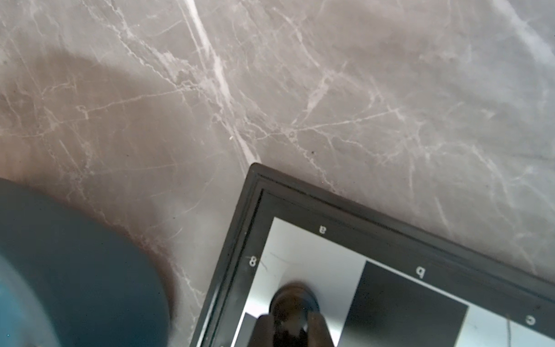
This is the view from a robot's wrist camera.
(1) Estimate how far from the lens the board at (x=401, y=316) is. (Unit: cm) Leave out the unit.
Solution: 10.7
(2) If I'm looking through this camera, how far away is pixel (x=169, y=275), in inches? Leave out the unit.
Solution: 5.9
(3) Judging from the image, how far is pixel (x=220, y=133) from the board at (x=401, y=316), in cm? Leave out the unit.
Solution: 10.1
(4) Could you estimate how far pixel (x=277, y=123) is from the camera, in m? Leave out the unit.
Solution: 0.138
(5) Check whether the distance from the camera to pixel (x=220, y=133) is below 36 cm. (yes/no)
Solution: yes
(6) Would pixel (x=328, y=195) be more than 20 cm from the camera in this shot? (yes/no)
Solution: no
